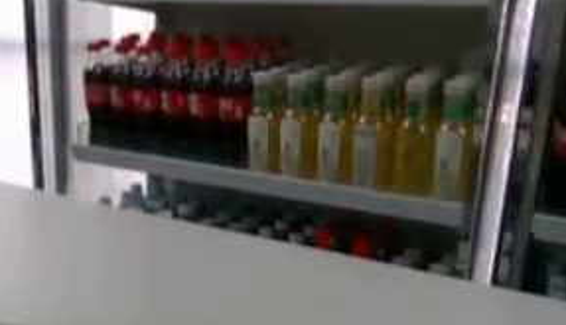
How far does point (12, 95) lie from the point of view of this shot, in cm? 241.2 cm.
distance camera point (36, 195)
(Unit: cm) 82.0 cm.
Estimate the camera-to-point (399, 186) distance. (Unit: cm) 116.6 cm.
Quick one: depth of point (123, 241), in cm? 66.5 cm.
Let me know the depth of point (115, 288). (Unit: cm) 55.1 cm.
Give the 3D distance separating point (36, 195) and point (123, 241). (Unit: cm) 22.2 cm.
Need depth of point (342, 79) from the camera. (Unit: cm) 120.2 cm.
